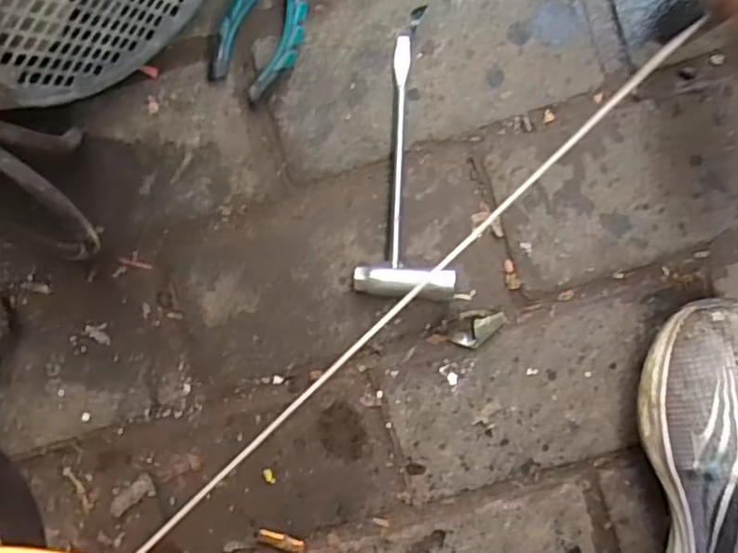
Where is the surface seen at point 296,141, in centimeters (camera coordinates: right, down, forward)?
(-5.2, -9.7, 47.5)

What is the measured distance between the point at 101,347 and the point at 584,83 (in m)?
0.404

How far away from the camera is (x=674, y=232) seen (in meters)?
0.463

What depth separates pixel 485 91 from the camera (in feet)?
1.512

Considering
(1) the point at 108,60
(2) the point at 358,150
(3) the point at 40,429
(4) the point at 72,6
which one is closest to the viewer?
(4) the point at 72,6

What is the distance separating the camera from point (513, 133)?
46.3 centimetres

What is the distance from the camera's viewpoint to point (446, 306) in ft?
1.567

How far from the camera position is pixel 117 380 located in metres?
0.511

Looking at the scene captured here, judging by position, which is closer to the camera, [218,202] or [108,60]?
[108,60]

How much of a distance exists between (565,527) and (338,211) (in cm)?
29.2

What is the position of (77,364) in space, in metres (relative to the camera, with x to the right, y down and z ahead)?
(-0.224, 0.068, 0.513)

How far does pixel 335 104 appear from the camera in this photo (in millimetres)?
470

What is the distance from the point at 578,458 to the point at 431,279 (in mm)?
178

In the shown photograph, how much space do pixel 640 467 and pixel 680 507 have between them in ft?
0.148

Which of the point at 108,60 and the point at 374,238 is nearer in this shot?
the point at 108,60

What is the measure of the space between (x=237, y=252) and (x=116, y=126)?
4.97 inches

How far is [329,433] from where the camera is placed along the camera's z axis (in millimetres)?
501

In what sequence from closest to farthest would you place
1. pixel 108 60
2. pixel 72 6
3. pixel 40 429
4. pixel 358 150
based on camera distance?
pixel 72 6 < pixel 108 60 < pixel 358 150 < pixel 40 429

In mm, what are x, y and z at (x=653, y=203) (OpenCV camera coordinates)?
(199, -51, 460)

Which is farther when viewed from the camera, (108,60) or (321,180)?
(321,180)

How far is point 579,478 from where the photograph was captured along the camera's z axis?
1.616 feet

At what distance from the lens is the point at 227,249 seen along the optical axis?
49.0 cm

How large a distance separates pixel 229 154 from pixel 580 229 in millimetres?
257
